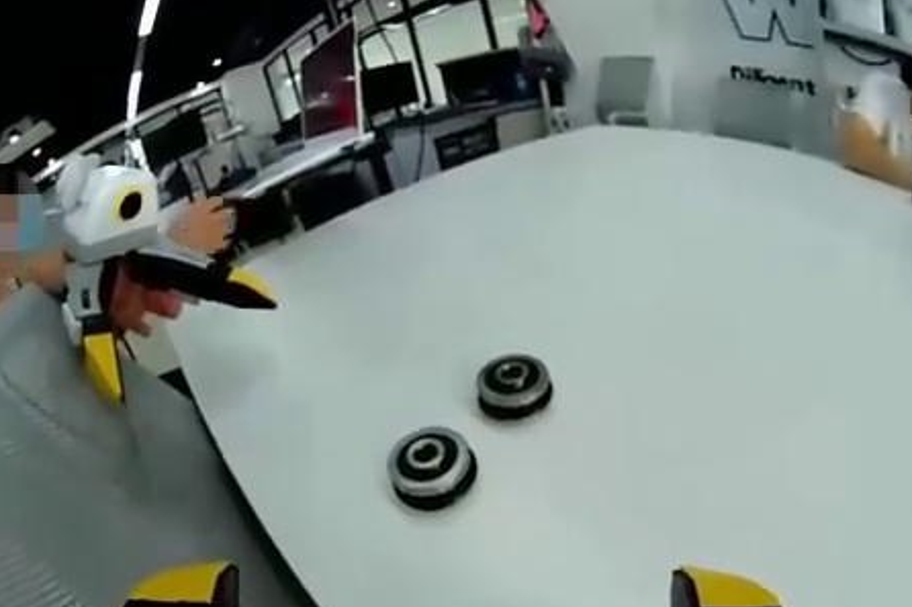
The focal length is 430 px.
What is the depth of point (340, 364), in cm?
32.4
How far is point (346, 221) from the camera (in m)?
0.659
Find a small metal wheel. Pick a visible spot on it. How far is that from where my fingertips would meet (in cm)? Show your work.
Where the fingertips would meet: pixel (469, 555), depth ≈ 12.5 cm
Small metal wheel: pixel (432, 460), depth ≈ 20.5 cm
Ahead = object depth - fingertip depth = 20.5 - 12.5 = 8.0 cm
Right of the fingertips ≈ -1.6 cm
Down from the fingertips ≈ -1.2 cm
Total distance = sqrt(ahead^2 + right^2 + down^2) = sqrt(8.0^2 + (-1.6)^2 + (-1.2)^2) = 8.2 cm
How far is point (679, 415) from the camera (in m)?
0.218
